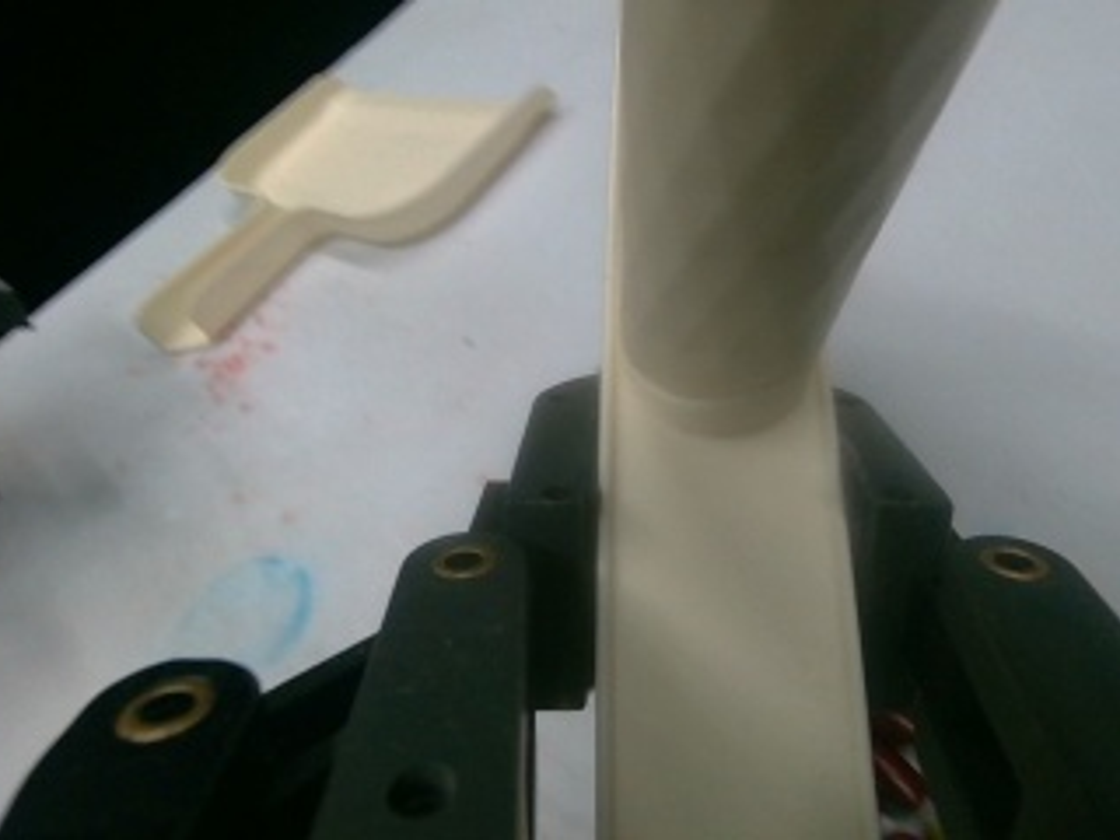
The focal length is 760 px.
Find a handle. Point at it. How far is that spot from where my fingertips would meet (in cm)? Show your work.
Where the fingertips would meet: pixel (692, 464), depth ~ 11.2 cm
Handle: pixel (215, 292), depth ~ 32.3 cm
Ahead = object depth - fingertip depth = 32.3 - 11.2 = 21.1 cm
Right of the fingertips ~ -18.7 cm
Down from the fingertips ~ -6.1 cm
Total distance = sqrt(ahead**2 + right**2 + down**2) = sqrt(21.1**2 + (-18.7)**2 + (-6.1)**2) = 28.8 cm
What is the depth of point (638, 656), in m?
0.077
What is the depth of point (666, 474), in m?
0.088
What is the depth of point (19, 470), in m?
0.321
